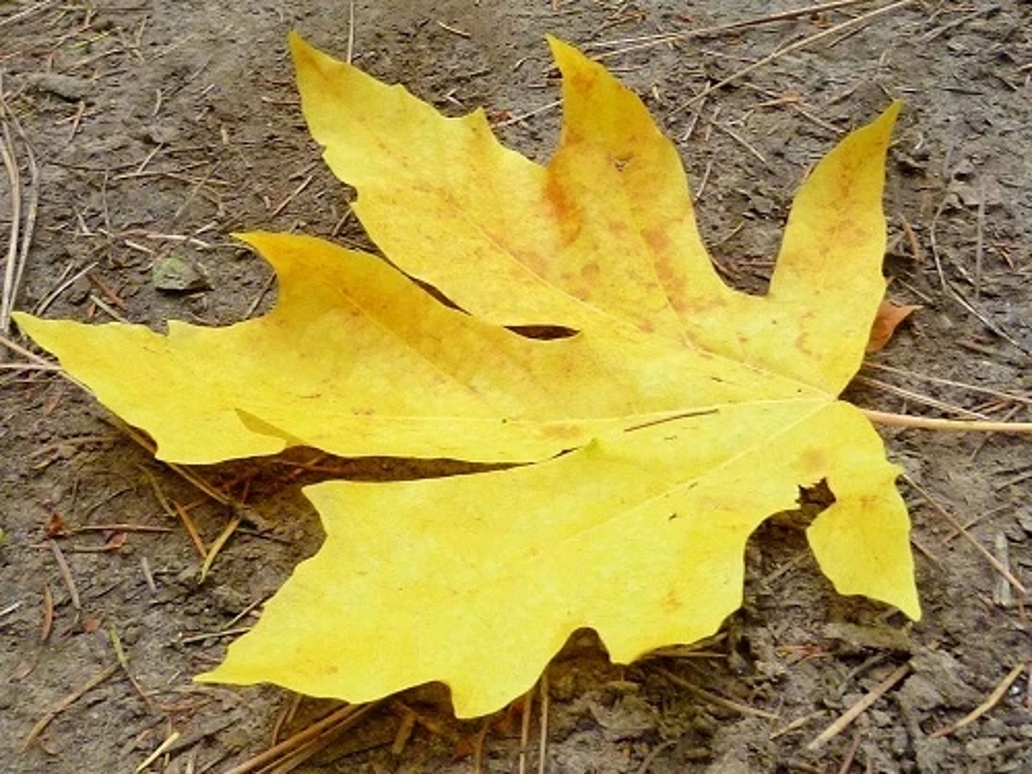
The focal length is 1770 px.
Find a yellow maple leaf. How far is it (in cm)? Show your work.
Position in the image: (484, 389)
Endpoints: (75, 376), (855, 370)
Size in pixels = √((855 - 75)² + (376 - 370)²) = 780 px
Real size ≈ 19.5 cm
Distance = focal length × real size / size in pixels = 1770 × 19.5 / 780 = 44.2 cm
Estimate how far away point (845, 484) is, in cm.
41.7
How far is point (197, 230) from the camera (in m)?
0.535
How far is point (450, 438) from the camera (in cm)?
43.5
